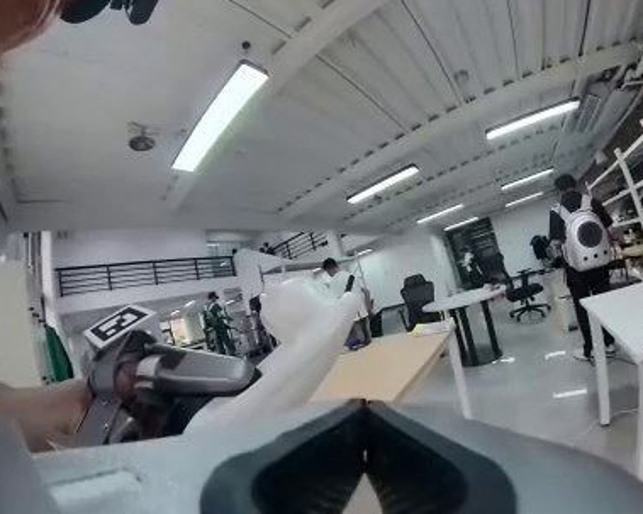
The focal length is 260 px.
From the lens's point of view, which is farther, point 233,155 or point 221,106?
point 233,155

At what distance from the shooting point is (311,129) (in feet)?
7.977

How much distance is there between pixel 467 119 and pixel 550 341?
2489 mm

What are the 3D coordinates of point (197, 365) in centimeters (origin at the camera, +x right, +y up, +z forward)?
(-9.1, -7.6, 17.3)

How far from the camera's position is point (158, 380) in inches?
6.61

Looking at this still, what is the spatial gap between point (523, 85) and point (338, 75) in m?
1.876

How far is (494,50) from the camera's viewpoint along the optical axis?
1.553 metres

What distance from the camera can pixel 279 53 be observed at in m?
1.469

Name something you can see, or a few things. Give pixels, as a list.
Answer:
- soap dish (304, 328)

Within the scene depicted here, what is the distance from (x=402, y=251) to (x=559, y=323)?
130.23 inches

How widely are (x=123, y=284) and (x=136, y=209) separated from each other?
4.070m

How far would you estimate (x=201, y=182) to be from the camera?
111.51 inches

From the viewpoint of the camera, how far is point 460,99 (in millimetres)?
2205

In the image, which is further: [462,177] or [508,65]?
[462,177]

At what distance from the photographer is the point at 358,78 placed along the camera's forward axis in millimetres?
1870

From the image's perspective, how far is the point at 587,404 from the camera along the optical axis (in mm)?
877

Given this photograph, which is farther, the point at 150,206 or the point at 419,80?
the point at 150,206

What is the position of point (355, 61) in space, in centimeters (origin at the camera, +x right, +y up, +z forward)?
(20.6, 145.9, 169.0)
